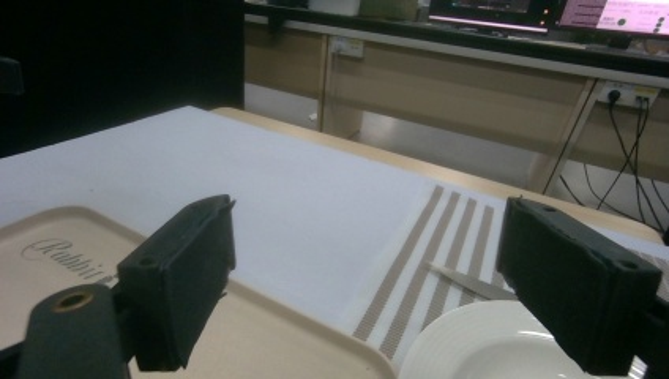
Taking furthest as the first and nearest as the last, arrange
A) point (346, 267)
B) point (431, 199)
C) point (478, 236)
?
point (431, 199) > point (478, 236) > point (346, 267)

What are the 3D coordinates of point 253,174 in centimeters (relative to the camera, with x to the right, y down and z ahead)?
(-10.9, -2.0, 46.6)

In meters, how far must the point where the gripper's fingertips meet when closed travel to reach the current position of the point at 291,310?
0.181

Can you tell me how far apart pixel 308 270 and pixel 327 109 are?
167.9 centimetres

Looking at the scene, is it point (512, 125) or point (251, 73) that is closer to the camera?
point (512, 125)

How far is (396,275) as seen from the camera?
324 mm

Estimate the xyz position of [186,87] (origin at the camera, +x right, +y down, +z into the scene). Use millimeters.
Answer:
(-500, -346, 1164)

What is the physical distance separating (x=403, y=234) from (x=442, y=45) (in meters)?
1.360

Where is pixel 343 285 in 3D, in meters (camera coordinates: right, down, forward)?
(0.008, 0.086, 0.309)

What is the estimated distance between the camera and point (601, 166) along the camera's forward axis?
1456 millimetres

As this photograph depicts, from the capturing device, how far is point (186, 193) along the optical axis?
413 millimetres

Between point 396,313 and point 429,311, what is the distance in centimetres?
2.9

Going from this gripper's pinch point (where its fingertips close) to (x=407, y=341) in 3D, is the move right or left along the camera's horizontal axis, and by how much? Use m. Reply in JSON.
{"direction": "right", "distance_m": 0.048}

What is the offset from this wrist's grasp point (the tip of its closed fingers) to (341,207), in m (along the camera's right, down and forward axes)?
(0.000, 0.015, 0.302)

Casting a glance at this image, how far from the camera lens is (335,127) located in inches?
80.46

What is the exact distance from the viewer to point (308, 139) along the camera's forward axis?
2.008 feet

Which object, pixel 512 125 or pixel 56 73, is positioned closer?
pixel 56 73

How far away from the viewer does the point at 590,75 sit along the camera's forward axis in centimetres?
129.8

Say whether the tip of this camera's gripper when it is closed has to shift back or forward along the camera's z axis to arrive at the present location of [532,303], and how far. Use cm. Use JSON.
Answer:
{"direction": "back", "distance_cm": 4.2}

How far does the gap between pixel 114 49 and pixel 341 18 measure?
1107 mm

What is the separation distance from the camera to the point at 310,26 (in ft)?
5.803

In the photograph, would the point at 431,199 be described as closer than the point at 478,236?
No

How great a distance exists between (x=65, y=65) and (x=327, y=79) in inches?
48.30

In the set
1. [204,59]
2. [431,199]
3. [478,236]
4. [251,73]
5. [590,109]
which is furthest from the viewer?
[251,73]

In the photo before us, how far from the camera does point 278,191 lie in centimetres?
43.3

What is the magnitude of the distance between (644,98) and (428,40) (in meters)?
0.859

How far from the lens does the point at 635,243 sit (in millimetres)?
398
